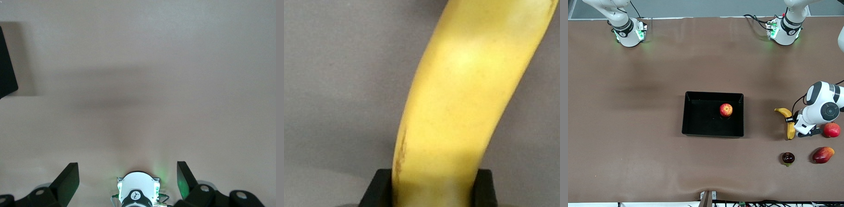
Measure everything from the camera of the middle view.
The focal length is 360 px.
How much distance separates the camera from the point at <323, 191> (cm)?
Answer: approximately 19.6 cm
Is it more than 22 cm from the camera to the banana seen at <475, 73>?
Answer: no
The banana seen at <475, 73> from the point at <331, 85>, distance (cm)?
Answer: approximately 7.8 cm
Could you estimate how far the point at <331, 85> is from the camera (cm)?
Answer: approximately 17.1 cm
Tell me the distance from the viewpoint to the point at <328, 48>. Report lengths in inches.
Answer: approximately 6.4 in
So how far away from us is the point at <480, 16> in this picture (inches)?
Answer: approximately 4.6 in
